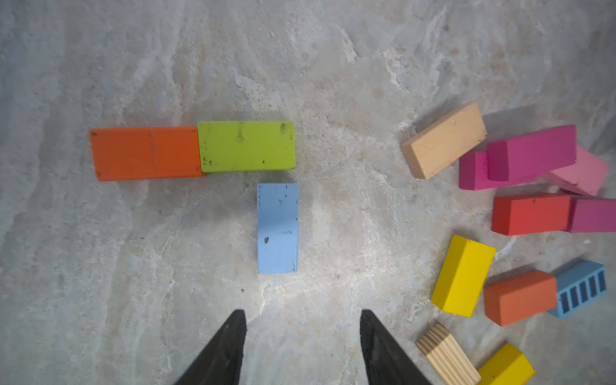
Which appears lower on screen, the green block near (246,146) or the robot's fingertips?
The robot's fingertips
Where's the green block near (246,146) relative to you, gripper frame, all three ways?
3.7 centimeters left, 5.2 centimeters up, 7.6 centimeters forward
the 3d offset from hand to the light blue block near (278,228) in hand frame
1.7 centimeters left, 0.2 centimeters up, 6.2 centimeters forward
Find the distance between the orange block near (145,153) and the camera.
13.3 centimeters
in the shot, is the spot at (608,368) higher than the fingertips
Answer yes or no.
No
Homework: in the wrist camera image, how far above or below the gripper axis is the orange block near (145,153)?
5.0 centimeters up
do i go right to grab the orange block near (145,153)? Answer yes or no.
No
